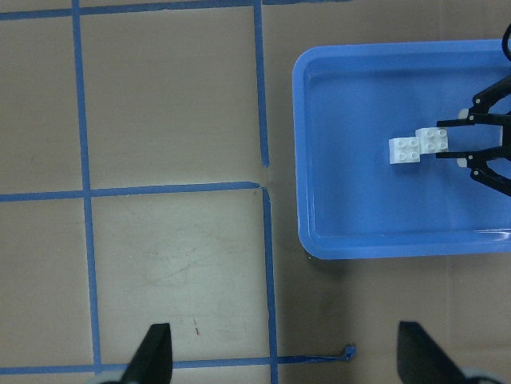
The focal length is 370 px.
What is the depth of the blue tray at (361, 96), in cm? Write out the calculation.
Physical size ≈ 26.5 cm
Opposite edges: (400, 43), (408, 255)
Apparent size = √((408 − 400)² + (255 − 43)²) = 212 px
Depth = focal length × physical size / apparent size = 370 × 26.5 / 212 = 46.2 cm
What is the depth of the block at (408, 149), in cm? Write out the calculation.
Physical size ≈ 3.6 cm
Opposite edges: (390, 151), (419, 149)
Apparent size = √((419 − 390)² + (151 − 149)²) = 29 px
Depth = focal length × physical size / apparent size = 370 × 3.6 / 29 = 45.9 cm
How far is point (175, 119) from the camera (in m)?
0.499
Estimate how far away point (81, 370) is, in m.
0.510
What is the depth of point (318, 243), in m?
0.473
